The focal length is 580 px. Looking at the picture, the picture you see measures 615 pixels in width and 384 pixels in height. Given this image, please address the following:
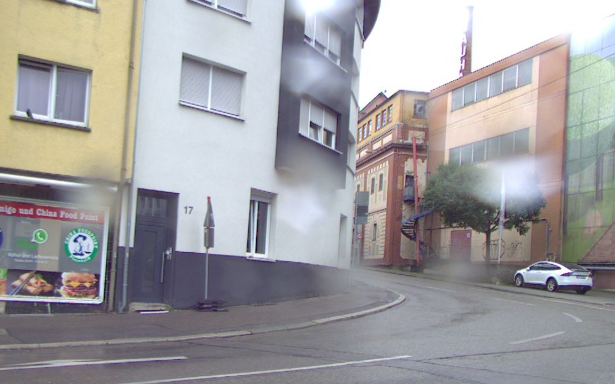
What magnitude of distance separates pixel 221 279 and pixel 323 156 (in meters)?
6.12

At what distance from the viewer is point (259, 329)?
1272 centimetres

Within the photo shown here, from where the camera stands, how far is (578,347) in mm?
10588

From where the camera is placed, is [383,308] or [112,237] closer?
[112,237]

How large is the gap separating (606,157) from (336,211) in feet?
87.3

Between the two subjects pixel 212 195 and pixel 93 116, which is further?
pixel 212 195

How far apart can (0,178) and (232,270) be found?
22.4 feet

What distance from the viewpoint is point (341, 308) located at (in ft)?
55.6

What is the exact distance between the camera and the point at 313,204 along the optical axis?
20314mm

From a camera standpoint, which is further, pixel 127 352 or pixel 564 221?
pixel 564 221

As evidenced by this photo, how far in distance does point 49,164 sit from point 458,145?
45907 millimetres

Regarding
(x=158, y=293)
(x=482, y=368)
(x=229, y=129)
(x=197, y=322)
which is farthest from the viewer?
(x=229, y=129)

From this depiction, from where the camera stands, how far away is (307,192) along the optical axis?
19865mm

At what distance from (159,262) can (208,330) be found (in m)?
4.08

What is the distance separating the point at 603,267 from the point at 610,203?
4.03 metres

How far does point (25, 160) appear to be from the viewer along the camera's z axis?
13050 millimetres

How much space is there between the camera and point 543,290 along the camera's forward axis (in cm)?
3170

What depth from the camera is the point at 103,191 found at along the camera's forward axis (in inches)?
568

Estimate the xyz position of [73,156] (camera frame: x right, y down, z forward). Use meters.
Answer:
(-5.71, -0.87, 13.69)

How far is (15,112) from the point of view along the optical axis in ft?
42.6

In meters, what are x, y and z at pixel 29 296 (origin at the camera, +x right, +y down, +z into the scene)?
(-6.72, 2.40, 13.17)

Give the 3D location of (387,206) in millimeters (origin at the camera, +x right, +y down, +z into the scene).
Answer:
(7440, 1424, 57676)

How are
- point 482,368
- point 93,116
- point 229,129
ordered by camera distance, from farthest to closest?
point 229,129, point 93,116, point 482,368
